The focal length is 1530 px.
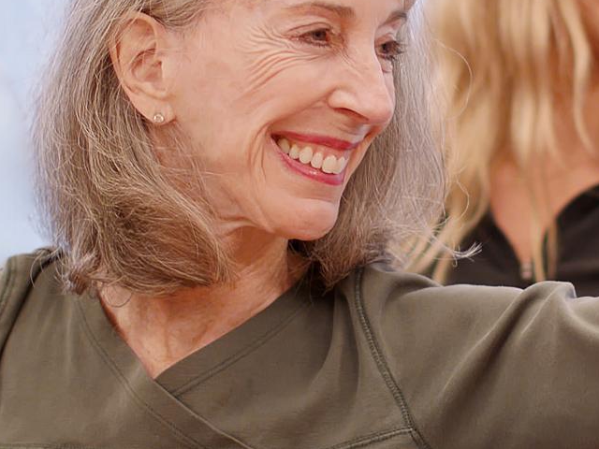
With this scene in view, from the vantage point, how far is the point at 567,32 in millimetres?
1669

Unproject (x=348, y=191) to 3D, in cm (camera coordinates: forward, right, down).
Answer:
(120, 4, -3)

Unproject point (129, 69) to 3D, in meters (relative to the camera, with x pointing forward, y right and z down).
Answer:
(1.16, -0.12, -0.12)

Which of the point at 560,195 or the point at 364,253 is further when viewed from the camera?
the point at 560,195

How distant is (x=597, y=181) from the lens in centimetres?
167

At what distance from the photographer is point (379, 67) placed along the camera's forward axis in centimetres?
114

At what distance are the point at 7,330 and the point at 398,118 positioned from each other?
1.16ft

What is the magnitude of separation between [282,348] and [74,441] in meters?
0.17

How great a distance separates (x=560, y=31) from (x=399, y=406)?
2.30 feet

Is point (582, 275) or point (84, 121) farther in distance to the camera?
point (582, 275)

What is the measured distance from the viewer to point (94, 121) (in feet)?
3.92

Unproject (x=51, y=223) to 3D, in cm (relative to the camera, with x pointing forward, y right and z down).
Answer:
(126, -20, 0)

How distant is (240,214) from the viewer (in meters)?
1.15

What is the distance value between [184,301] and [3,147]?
1.76m

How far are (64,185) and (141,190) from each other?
90 mm

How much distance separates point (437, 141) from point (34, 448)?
1.32ft

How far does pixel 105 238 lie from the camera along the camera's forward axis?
3.90ft

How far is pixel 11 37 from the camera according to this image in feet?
9.44

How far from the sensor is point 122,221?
3.87 ft

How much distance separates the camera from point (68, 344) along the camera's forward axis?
123 centimetres
